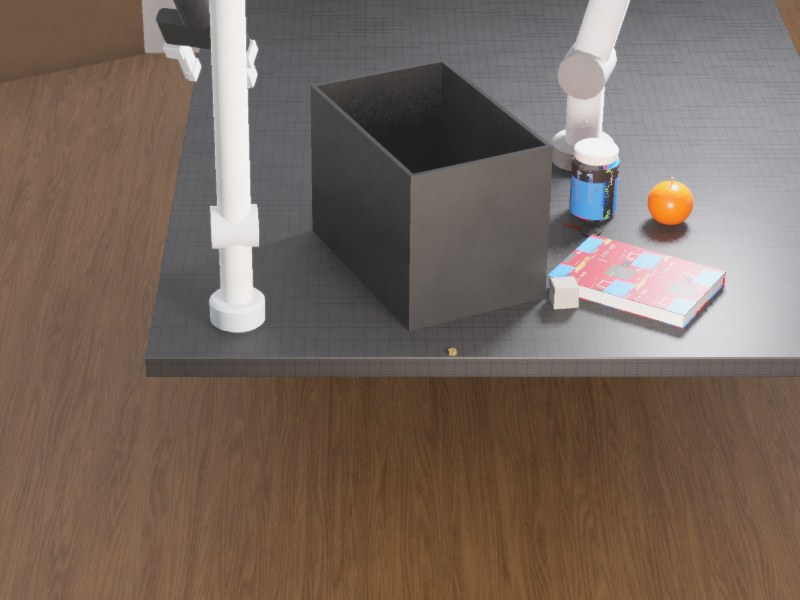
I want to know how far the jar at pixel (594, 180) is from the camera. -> It's 2.85 m away.
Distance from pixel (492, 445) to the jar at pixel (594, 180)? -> Approximately 0.85 m.
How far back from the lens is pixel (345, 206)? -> It's about 2.73 m away.
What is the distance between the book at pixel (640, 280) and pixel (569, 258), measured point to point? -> I get 0.11 m.
